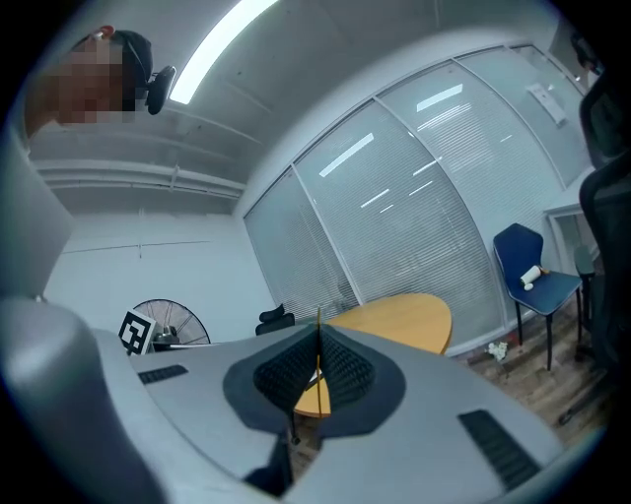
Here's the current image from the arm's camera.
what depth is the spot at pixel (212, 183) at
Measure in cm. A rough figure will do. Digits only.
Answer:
161
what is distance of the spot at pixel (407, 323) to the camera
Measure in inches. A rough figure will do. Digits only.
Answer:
23
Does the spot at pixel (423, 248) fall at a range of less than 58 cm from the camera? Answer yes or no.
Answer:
No
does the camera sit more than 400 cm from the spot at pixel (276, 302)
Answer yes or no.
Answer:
No
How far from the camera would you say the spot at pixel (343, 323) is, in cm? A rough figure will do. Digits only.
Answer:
97
